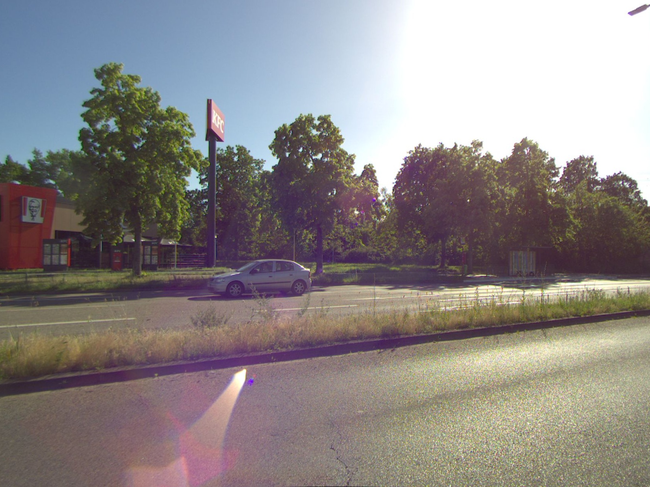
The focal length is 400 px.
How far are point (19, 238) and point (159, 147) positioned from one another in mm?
16660

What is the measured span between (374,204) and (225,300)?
51.8 feet

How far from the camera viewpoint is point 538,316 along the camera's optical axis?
852 centimetres

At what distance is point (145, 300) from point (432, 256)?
43.4 m

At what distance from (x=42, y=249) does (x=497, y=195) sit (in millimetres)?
40535

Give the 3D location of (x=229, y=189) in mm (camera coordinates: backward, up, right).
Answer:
(-49852, 6426, -11728)

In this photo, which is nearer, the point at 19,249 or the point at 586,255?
the point at 19,249

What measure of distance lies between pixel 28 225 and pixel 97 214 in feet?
41.9

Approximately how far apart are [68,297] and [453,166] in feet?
119

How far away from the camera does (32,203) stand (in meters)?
30.3

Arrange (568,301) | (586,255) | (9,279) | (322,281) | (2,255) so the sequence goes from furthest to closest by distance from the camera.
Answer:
(586,255) → (2,255) → (9,279) → (322,281) → (568,301)

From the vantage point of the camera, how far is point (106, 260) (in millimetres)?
36813

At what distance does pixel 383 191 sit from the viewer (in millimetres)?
54915

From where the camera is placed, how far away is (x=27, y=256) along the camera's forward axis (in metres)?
30.3

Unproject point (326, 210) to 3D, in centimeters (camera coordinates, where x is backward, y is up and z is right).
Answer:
(-2747, 215, 15)

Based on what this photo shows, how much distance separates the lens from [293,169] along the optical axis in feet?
86.7

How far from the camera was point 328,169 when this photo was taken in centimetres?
2735

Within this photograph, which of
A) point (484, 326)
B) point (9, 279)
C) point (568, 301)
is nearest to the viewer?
point (484, 326)

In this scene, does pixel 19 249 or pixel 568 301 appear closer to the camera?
pixel 568 301

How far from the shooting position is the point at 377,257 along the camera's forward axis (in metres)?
53.7

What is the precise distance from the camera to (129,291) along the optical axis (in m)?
16.2

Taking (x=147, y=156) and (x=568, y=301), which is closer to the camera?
(x=568, y=301)

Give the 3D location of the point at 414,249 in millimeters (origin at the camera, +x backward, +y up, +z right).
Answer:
(-55161, -775, 12513)
